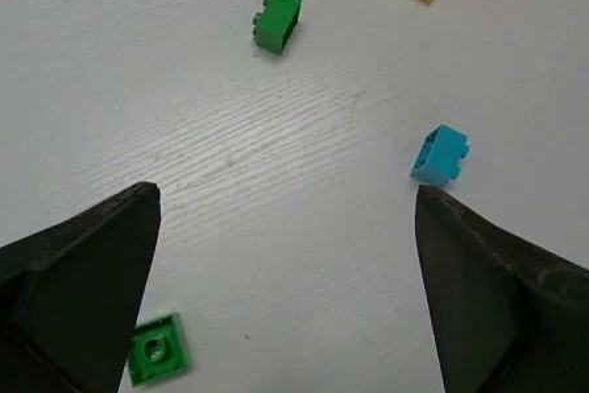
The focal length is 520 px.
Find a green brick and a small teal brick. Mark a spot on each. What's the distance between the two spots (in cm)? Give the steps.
Green brick: pixel (160, 351), depth ≈ 30.0 cm
Small teal brick: pixel (443, 149), depth ≈ 33.2 cm
Gap in the image plane ≈ 20.9 cm
Depth gap = 33.2 - 30.0 = 3.2 cm
Straight-line distance = √(gap in the image plane² + depth gap²) = √(20.9² + 3.2²) = 21.1 cm
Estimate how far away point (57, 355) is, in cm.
9.0
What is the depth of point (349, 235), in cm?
34.3
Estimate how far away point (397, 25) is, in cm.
38.6
